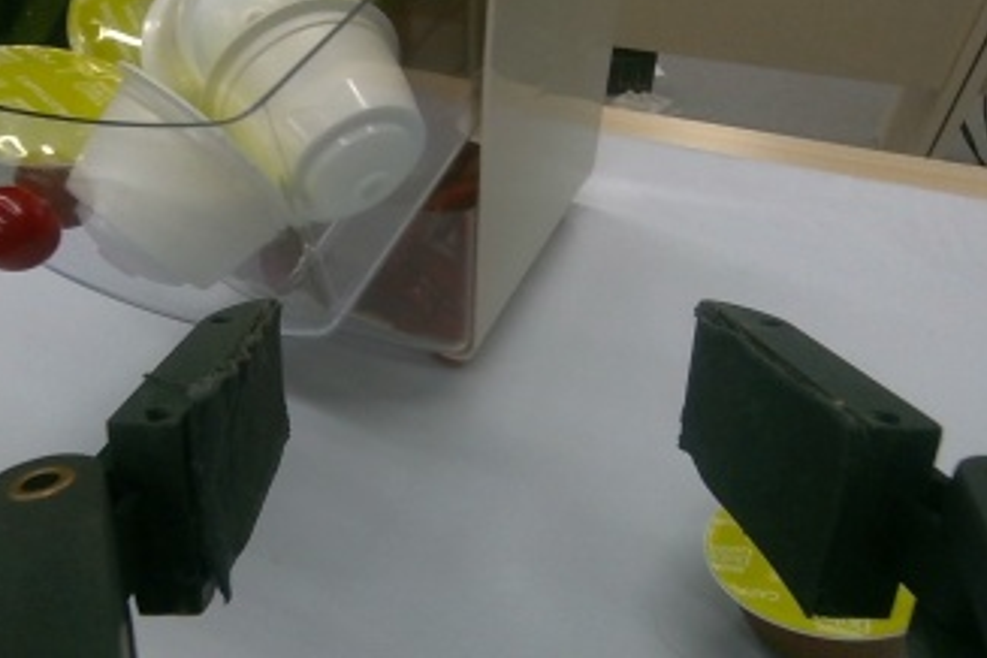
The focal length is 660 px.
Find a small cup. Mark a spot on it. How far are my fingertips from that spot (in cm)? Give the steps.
Where the fingertips would meet: at (476, 333), depth ≈ 11.2 cm
Small cup: at (330, 137), depth ≈ 14.0 cm
Ahead = object depth - fingertip depth = 14.0 - 11.2 = 2.8 cm
Right of the fingertips ≈ -2.9 cm
Down from the fingertips ≈ -4.0 cm
Straight-line distance = √(ahead² + right² + down²) = √(2.8² + (-2.9)² + (-4.0)²) = 5.7 cm
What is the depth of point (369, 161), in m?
0.146
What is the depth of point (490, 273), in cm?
22.5
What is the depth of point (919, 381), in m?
0.248
